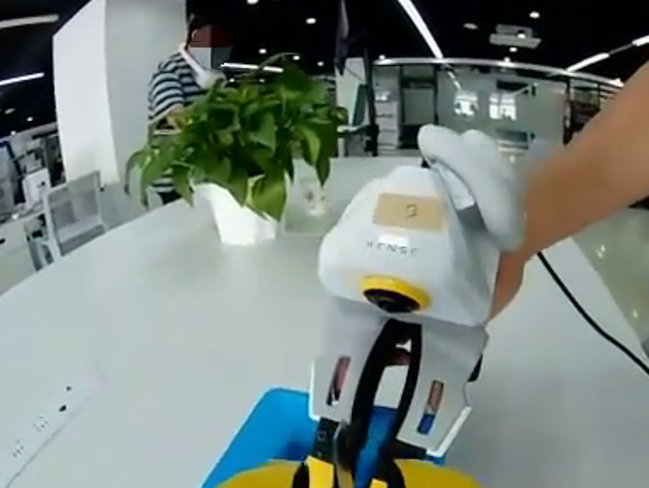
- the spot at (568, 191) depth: 7.6in.
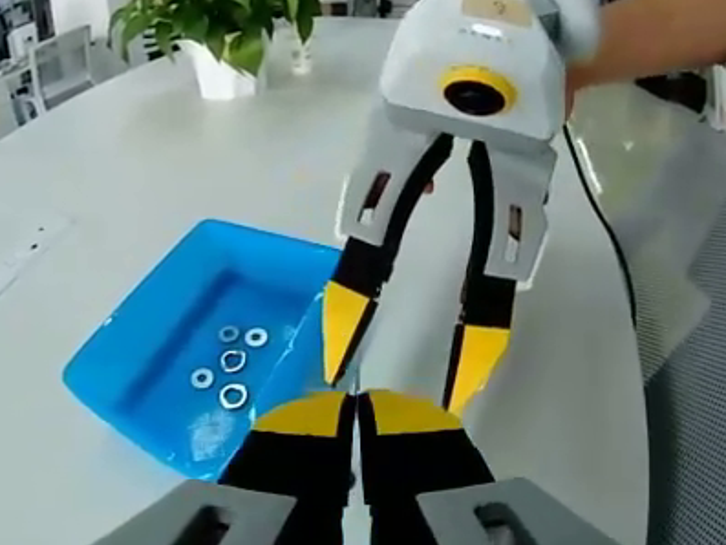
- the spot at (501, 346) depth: 6.4in.
